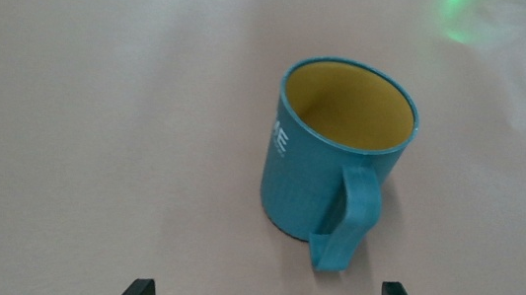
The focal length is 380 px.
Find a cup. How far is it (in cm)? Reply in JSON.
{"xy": [331, 153], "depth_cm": 19.2}
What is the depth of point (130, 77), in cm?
32.9
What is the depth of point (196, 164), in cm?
27.8
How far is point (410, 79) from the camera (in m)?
0.43
